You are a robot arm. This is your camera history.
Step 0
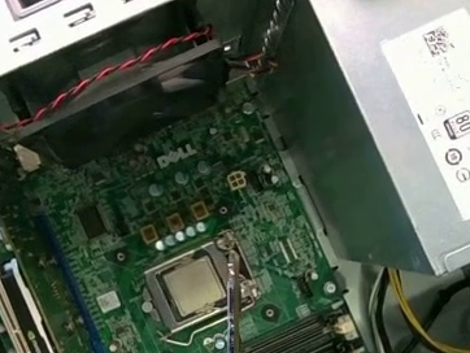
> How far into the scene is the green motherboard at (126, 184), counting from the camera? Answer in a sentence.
The depth of the green motherboard at (126, 184) is 34.1 centimetres.
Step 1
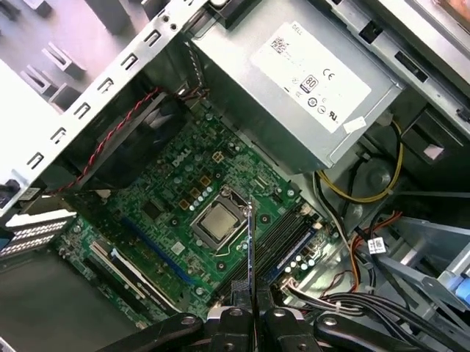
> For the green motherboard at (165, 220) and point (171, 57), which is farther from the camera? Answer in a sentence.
Ranking the green motherboard at (165, 220) and point (171, 57) by depth, the farther comes out as the green motherboard at (165, 220).
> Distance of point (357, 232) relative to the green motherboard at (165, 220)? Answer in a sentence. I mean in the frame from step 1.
The green motherboard at (165, 220) and point (357, 232) sit about 21.7 centimetres from each other.
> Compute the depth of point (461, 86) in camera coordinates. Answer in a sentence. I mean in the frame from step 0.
Seen from the camera, point (461, 86) lies at a depth of 21.5 centimetres.
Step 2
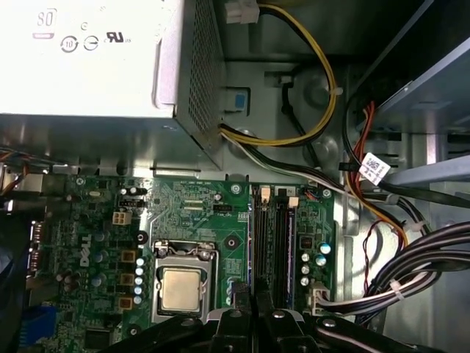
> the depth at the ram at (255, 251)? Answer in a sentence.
The ram at (255, 251) is at a depth of 22.7 centimetres.
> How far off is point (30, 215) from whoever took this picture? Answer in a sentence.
The distance between the lens and point (30, 215) is 19.4 centimetres.
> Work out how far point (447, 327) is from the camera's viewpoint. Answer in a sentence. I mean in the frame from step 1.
The camera is separated from point (447, 327) by 30.5 centimetres.
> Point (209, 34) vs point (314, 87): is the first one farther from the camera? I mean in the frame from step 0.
Nope.
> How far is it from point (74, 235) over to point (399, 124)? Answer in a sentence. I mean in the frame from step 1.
As the crow flies, point (74, 235) to point (399, 124) is 36.9 centimetres.
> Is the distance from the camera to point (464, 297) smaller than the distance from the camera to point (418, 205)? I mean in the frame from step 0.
Nope.
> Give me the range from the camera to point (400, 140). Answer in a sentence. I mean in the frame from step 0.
In camera coordinates, point (400, 140) has a depth of 21.1 centimetres.
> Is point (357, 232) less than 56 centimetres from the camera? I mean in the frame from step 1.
Yep.
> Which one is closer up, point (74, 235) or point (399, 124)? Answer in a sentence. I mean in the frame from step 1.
Of point (74, 235) and point (399, 124), nearest the camera position is point (399, 124).
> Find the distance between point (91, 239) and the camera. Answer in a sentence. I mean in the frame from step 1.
Point (91, 239) is at a depth of 34.1 centimetres.
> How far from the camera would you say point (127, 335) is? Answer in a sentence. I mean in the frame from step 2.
The depth of point (127, 335) is 23.0 centimetres.
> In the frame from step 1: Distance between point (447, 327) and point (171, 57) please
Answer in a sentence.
As the crow flies, point (447, 327) to point (171, 57) is 37.9 centimetres.
